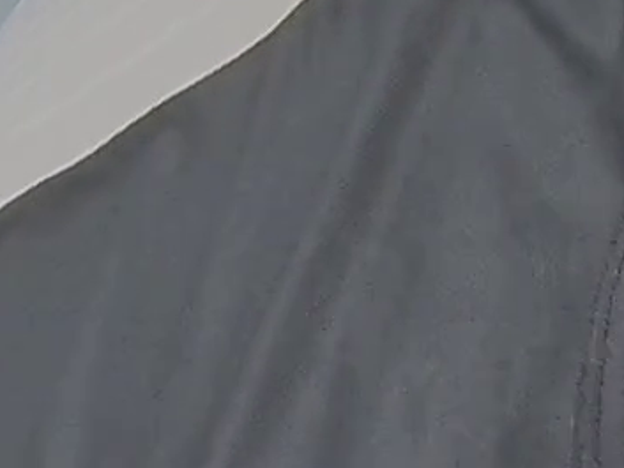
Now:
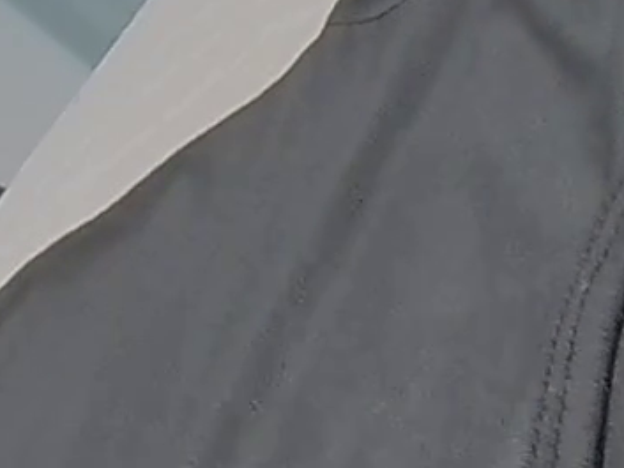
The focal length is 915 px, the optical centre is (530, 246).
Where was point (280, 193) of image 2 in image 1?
[287, 158]
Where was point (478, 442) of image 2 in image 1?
[531, 402]
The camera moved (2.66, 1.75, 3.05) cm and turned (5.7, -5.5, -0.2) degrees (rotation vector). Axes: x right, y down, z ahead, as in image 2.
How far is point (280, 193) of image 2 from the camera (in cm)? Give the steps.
In image 1: (287, 158)
Lens distortion: small
Without the rotation = (287, 158) rotated by (-5.7, 5.5, 0.2) degrees = (380, 250)
Shift in x = 380 − 280 = 100 px
Pixels from centre = 380 − 530 = -150 px
Depth = (focal length × move right − pixels from centre × move ahead) / shift = (915 × 2.66 − (-150) × 3.05) / 100 = (2433.9 − (-457.5)) / 100 = 2891.4 / 100 = 28.9 cm
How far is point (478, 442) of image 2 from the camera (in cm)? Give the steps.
In image 1: (531, 402)
Lens distortion: small
Without the rotation = (531, 402) rotated by (-5.7, 5.5, 0.2) degrees = (619, 499)
Shift in x = 619 − 478 = 141 px
Pixels from centre = 619 − 530 = 89 px
Depth = (focal length × move right − pixels from centre × move ahead) / shift = (915 × 2.66 − 89 × 3.05) / 141 = (2433.9 − 271.45) / 141 = 2162.45 / 141 = 15.3 cm
